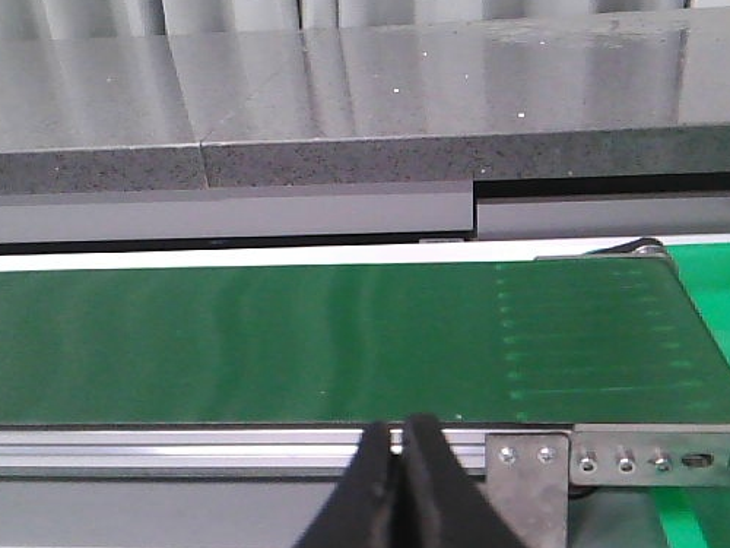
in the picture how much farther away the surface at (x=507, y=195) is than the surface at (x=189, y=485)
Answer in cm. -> Around 23.2 cm.
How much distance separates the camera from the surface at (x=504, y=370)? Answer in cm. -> Around 32.2 cm.
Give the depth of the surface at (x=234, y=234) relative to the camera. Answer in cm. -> Around 63.2 cm.
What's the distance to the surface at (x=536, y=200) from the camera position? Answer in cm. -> Around 60.2 cm.
